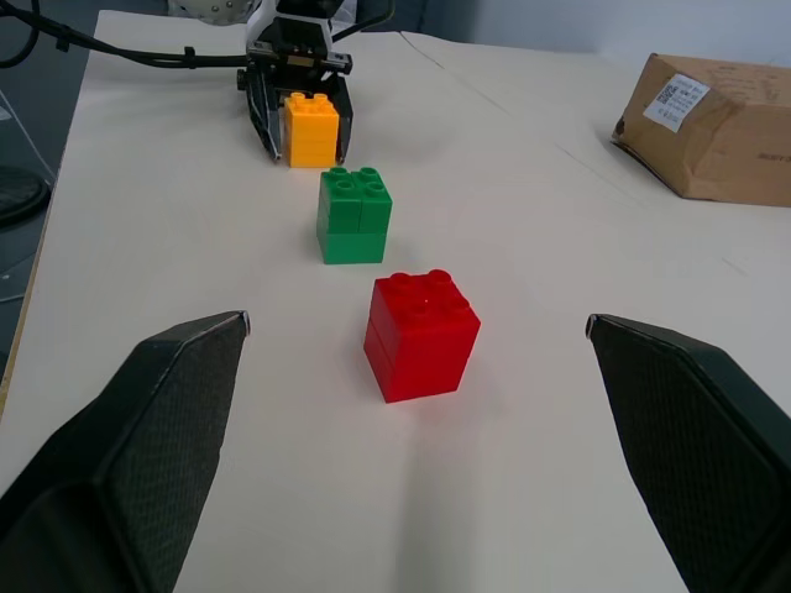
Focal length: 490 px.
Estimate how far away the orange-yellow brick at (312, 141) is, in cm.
30.7
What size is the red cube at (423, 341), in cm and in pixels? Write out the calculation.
True span ~ 4.8 cm
Edge pixels: (411, 275), (433, 394)
Apparent span = sqrt((433 - 411)**2 + (394 - 275)**2) = 121 px
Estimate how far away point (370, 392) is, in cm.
19.5
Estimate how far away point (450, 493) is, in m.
0.165
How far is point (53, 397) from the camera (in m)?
0.171
